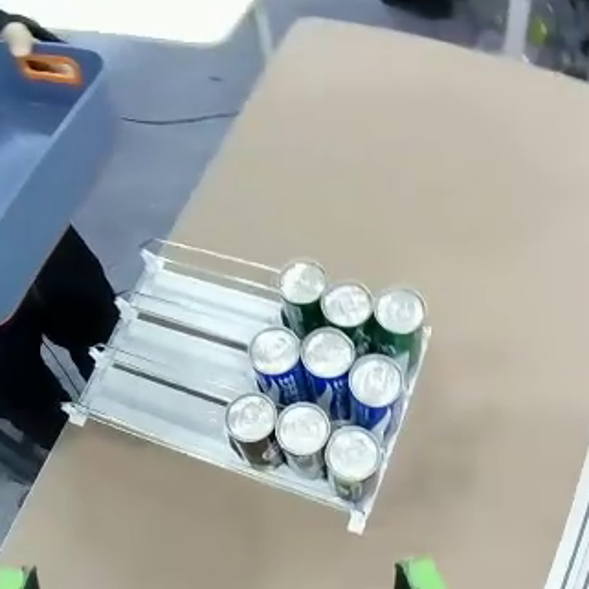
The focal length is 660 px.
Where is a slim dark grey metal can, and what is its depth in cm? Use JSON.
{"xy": [353, 448], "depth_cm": 60.2}
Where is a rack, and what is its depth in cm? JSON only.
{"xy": [173, 364], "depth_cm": 80.8}
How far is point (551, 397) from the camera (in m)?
0.701
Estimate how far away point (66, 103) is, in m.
0.638
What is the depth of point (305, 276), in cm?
66.4
